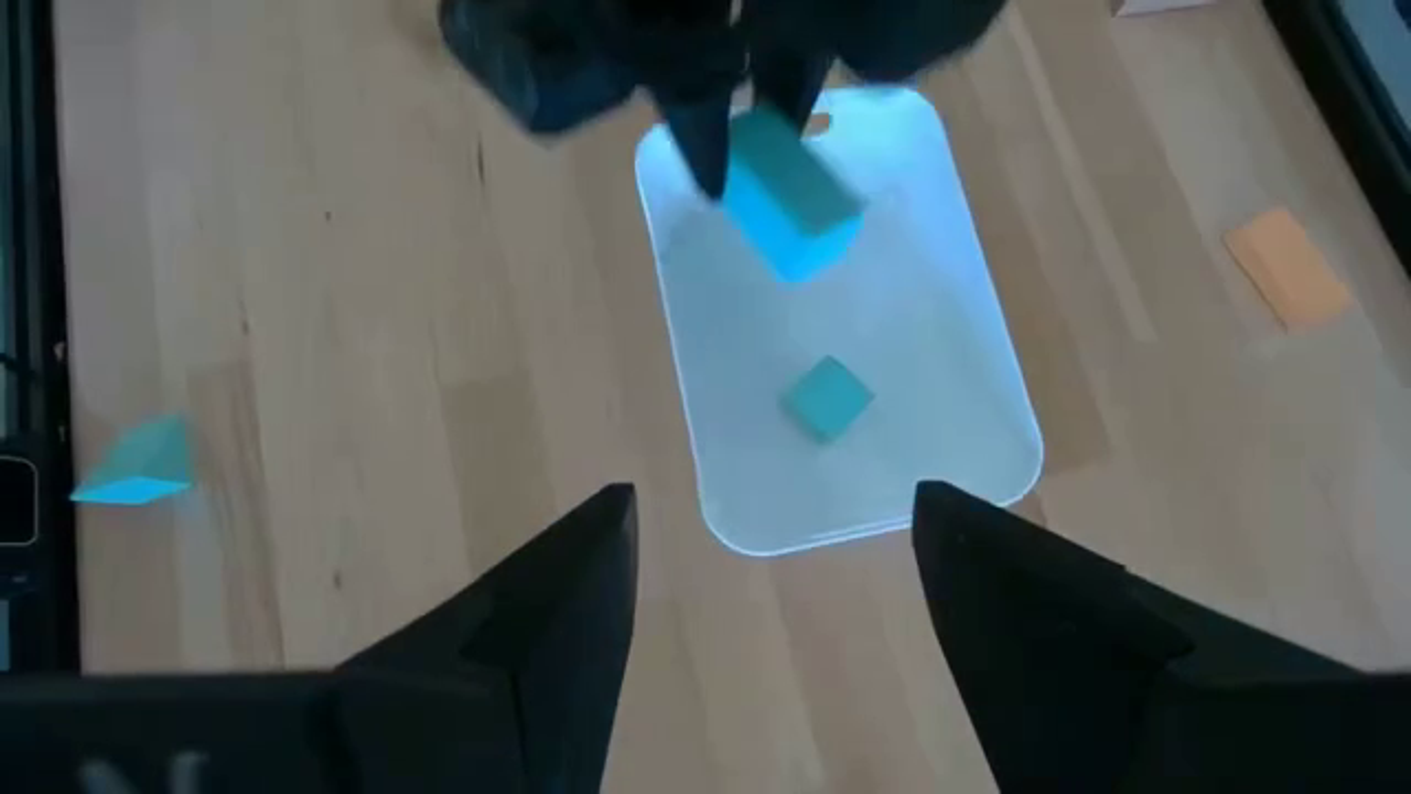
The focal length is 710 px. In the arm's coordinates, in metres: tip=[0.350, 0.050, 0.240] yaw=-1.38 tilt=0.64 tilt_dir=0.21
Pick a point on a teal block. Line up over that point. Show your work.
Teal block: at (830, 395)
Spot straight below the gripper: (732, 573)
Offset right in the image ≈ 0.047 m
Offset up in the image ≈ 0.083 m
Image right, in the arm's axes = (cos(yaw), sin(yaw)) = (cos(-1.38), sin(-1.38)) = (0.190, -0.982)
Image up, in the arm's axes = (-sin(yaw), cos(yaw)) = (0.982, 0.190)
Move = offset right · image right + offset up · image up = 0.047 · (0.190, -0.982) + 0.083 · (0.982, 0.190) = (0.090, -0.030) m
Goal = tip + move = (0.350, 0.050) + (0.090, -0.030) = (0.440, 0.020) m
Distance to move = √(0.090² + (-0.030)²) = 0.095 m
Lined up before the move (within 0.02 m)? 0.095 ≥ 0.02, so no
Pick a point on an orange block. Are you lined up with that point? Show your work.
Orange block: at (1271, 245)
Spot straight below the gripper: (732, 573)
Offset right in the image ≈ 0.300 m
Offset up in the image ≈ 0.177 m
Image right, in the arm's axes = (cos(yaw), sin(yaw)) = (cos(-1.38), sin(-1.38)) = (0.190, -0.982)
Image up, in the arm's axes = (-sin(yaw), cos(yaw)) = (0.982, 0.190)
Move = offset right · image right + offset up · image up = 0.300 · (0.190, -0.982) + 0.177 · (0.982, 0.190) = (0.231, -0.261) m
Goal = tip + move = (0.350, 0.050) + (0.231, -0.261) = (0.581, -0.211) m
Distance to move = √(0.231² + (-0.261)²) = 0.349 m
Lined up (within 0.02 m)? 0.349 ≥ 0.02, so no
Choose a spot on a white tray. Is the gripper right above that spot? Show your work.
White tray: at (894, 312)
Spot straight below the gripper: (732, 573)
Offset right in the image ≈ 0.086 m
Offset up in the image ≈ 0.136 m
Image right, in the arm's axes = (cos(yaw), sin(yaw)) = (cos(-1.38), sin(-1.38)) = (0.190, -0.982)
Image up, in the arm's axes = (-sin(yaw), cos(yaw)) = (0.982, 0.190)
Move = offset right · image right + offset up · image up = 0.086 · (0.190, -0.982) + 0.136 · (0.982, 0.190) = (0.150, -0.059) m
Goal = tip + move = (0.350, 0.050) + (0.150, -0.059) = (0.500, -0.009) m
Distance to move = √(0.150² + (-0.059)²) = 0.161 m
Lined up (within 0.02 m)? 0.161 ≥ 0.02, so no
